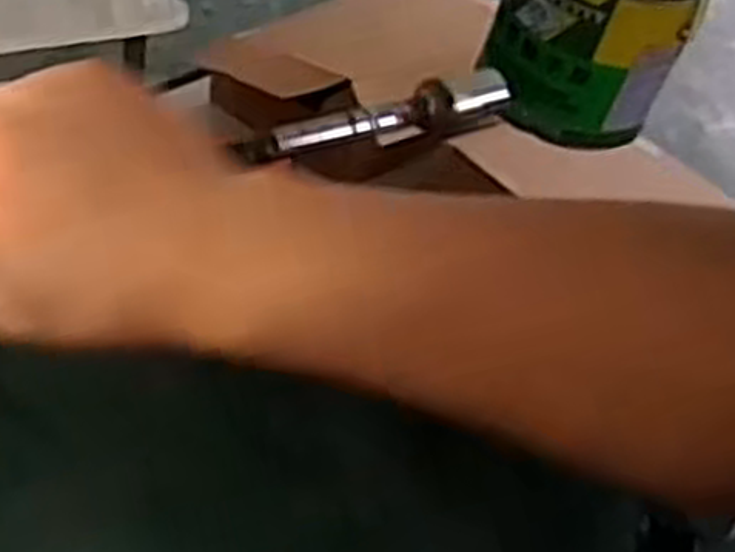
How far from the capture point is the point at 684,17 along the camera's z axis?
93.9 cm

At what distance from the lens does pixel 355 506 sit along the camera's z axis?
3.920 feet

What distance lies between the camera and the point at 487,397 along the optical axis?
13.72 inches

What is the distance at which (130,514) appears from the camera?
1195 mm

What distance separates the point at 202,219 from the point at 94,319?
47mm

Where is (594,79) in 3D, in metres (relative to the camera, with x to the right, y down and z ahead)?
(0.180, -0.158, 0.980)

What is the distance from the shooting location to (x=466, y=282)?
0.35m

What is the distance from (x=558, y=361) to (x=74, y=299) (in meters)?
0.15

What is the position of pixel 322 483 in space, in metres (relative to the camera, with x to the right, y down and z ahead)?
(-0.047, 0.213, 1.199)

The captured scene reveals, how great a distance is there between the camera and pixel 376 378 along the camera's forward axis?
13.94 inches

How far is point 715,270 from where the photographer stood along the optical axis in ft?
1.12

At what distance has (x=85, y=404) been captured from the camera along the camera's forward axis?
3.950 ft

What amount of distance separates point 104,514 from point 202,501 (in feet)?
0.34

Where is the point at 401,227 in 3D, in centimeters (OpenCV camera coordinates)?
(0.9, -1.4, 35.1)

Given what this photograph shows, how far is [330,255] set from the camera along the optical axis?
13.93 inches

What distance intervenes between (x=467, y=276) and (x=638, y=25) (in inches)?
25.52
